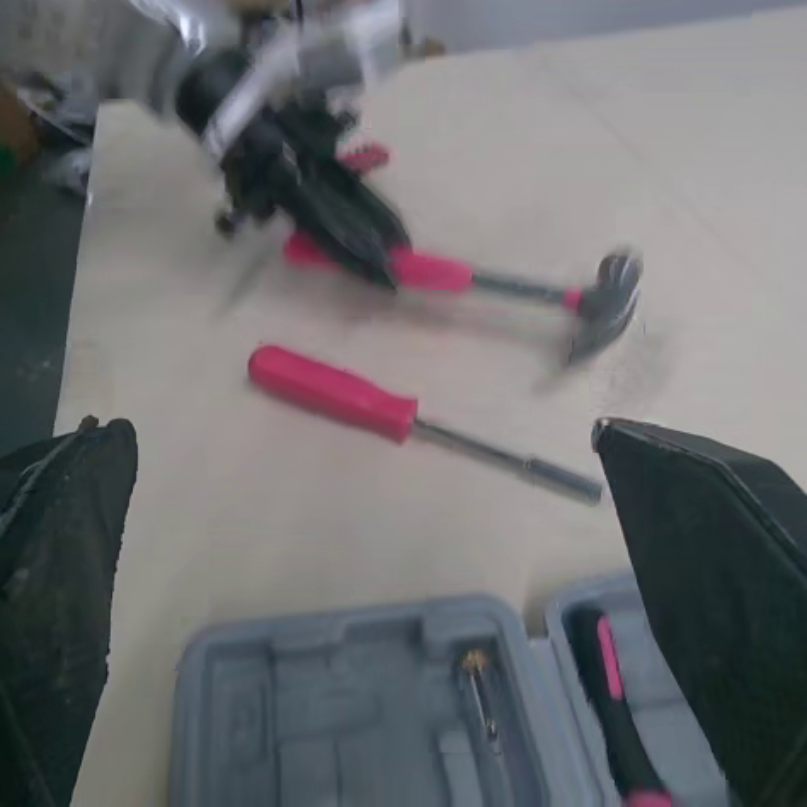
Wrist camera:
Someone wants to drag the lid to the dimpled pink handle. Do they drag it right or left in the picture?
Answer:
Left.
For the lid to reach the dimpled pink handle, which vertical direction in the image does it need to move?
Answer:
Up.
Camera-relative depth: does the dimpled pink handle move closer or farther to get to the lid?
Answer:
Closer.
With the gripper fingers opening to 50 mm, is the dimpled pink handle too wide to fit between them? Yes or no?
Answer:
No.
